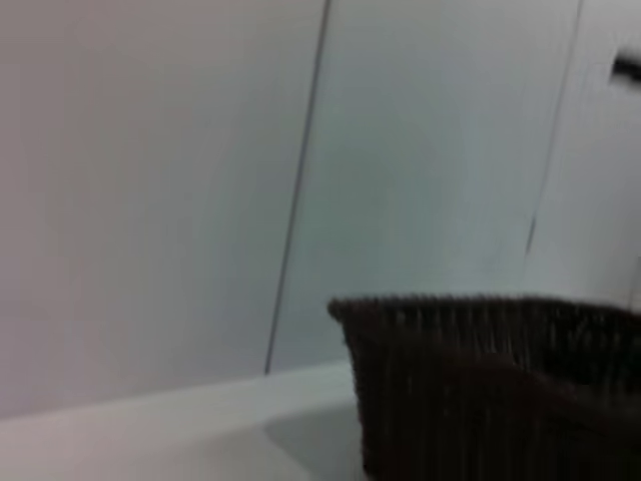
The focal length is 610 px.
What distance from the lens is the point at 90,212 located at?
375 mm

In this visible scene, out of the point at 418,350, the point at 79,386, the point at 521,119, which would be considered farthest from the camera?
the point at 521,119

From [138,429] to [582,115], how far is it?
635mm

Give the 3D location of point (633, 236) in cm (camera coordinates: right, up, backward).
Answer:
(51.0, 1.0, -98.4)

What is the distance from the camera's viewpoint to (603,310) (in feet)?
1.823

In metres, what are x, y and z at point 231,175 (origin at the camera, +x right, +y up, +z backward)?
(-0.059, 0.048, -0.438)

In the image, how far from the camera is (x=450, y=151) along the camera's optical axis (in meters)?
0.600

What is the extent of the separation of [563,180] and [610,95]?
0.135m

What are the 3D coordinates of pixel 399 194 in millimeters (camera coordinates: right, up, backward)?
(79, 45, -567)

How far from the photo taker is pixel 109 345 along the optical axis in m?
0.413

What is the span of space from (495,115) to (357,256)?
222 mm

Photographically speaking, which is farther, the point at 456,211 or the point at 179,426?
the point at 456,211

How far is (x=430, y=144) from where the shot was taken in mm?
577

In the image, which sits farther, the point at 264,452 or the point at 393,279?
the point at 393,279

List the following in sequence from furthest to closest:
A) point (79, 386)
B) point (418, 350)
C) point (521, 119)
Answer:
point (521, 119) → point (79, 386) → point (418, 350)

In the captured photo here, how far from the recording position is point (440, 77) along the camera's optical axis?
0.561 m

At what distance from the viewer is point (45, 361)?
385 millimetres

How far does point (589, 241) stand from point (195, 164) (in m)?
0.659

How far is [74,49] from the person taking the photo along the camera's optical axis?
0.342 metres

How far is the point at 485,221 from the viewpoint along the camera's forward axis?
26.60 inches

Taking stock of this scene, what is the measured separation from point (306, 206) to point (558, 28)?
1.251 ft

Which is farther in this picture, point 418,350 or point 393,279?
point 393,279

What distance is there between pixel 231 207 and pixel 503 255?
1.305 feet
